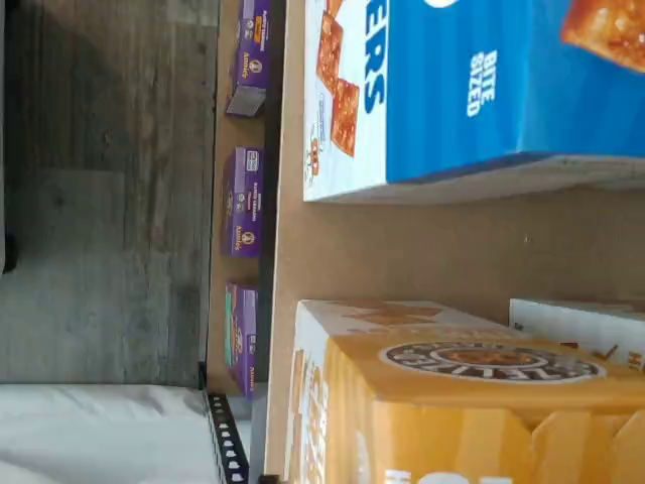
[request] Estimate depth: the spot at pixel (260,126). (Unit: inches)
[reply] 38.2 inches
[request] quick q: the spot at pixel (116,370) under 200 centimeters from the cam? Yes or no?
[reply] Yes
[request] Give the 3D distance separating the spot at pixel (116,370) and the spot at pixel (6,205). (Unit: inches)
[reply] 12.2 inches
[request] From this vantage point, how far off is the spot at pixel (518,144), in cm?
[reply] 12.0 centimeters
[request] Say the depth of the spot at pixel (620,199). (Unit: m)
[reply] 0.369 meters
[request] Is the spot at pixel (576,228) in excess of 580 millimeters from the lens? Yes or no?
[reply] No
